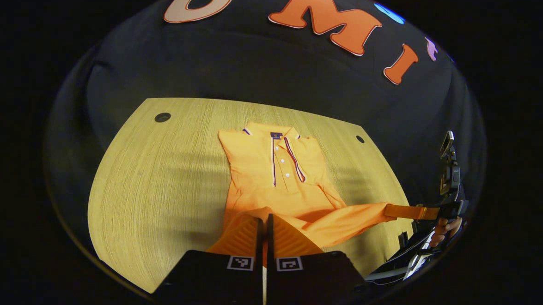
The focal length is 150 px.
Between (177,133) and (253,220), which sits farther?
(177,133)

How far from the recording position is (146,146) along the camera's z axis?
0.290 m

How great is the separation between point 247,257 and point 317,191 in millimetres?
304

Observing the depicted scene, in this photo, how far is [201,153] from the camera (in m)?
0.329

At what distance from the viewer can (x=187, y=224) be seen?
207mm

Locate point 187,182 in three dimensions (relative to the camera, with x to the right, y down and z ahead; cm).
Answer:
(-17.3, 7.1, 26.6)

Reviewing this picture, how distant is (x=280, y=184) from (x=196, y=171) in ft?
0.633

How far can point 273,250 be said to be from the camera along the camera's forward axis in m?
0.081

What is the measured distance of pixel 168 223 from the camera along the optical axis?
19.3 centimetres

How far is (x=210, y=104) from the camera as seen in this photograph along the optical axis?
48.6 centimetres

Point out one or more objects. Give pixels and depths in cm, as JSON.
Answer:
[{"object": "wooden table", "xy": [155, 180], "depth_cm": 24.0}, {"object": "orange polo shirt", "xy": [274, 172], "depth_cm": 34.7}]

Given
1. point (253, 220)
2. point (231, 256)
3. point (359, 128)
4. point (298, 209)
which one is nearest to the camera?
point (231, 256)

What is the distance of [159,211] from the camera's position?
7.88 inches

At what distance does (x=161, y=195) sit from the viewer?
22.4 centimetres

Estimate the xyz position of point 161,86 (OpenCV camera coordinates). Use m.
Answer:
(-0.405, -0.284, 0.385)

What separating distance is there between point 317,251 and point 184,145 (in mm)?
375

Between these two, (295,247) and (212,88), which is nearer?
(295,247)

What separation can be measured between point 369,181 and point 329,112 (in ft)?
1.314
